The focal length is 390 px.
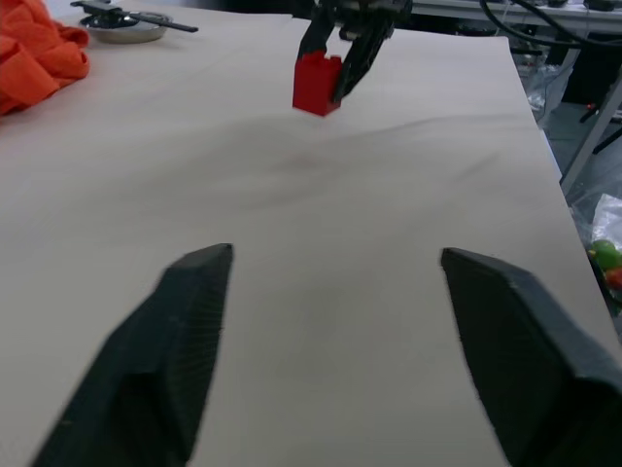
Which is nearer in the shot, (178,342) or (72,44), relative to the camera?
(178,342)

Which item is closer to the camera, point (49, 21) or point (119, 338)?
point (119, 338)

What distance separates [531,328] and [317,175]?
0.24 m

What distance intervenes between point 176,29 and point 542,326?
698 mm

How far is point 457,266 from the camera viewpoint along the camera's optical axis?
0.09 meters

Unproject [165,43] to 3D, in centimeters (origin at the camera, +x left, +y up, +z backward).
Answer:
(23.1, 30.5, -60.5)

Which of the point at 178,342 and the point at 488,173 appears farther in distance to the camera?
the point at 488,173

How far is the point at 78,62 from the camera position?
440 millimetres

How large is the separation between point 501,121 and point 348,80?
0.19 meters

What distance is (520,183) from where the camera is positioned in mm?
301

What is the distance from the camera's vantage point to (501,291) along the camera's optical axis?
0.239ft

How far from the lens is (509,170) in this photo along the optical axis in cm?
31.6

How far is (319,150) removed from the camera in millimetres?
327

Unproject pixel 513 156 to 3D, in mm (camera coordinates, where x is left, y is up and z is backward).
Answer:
(-179, 70, -337)

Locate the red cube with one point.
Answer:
[316,82]

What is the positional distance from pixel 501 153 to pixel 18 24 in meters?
0.52

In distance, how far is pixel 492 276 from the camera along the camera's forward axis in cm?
7.7

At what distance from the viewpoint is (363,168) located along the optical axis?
30.5 centimetres
